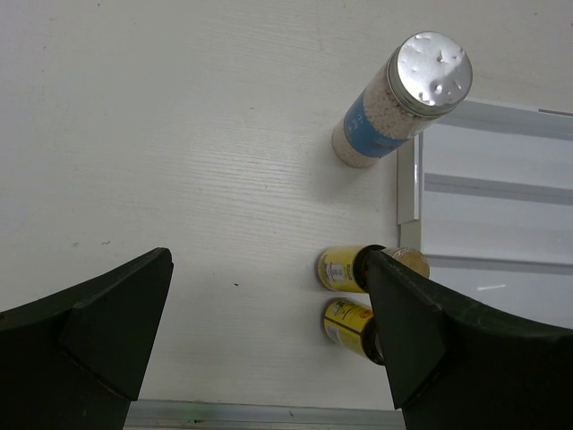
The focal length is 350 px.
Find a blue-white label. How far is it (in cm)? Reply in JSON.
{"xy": [363, 136], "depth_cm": 31.2}
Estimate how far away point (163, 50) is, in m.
0.365
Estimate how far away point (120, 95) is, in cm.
35.2
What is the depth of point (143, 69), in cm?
35.9
